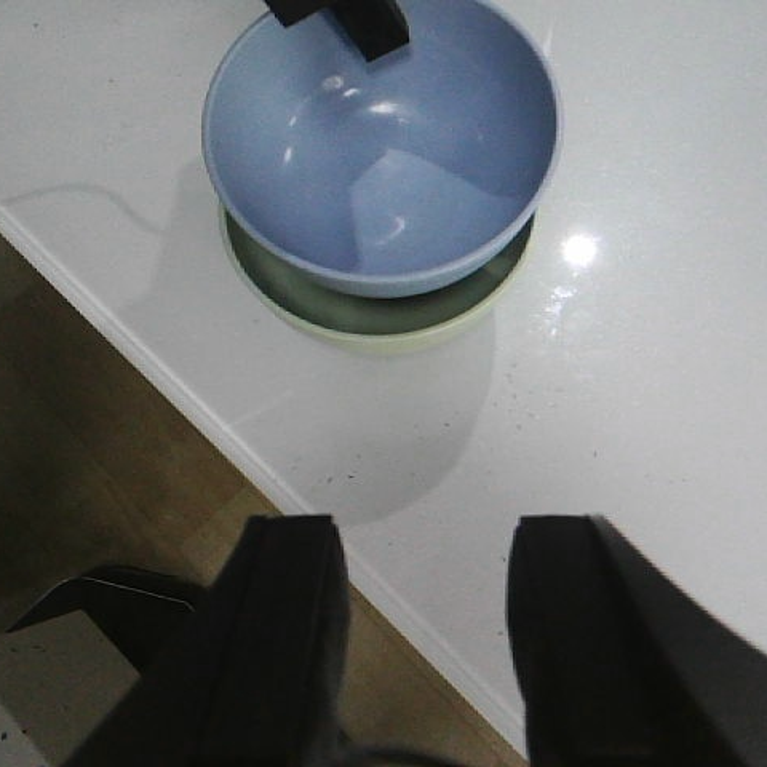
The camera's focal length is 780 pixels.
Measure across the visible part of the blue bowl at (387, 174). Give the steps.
Real size ≈ 13.3 cm
Edges: (207, 169), (558, 131)
Size in pixels = sqrt((558 - 207)^2 + (169 - 131)^2) = 353 px
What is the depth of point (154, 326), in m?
0.37
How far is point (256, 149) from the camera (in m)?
0.34
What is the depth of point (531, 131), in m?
0.32
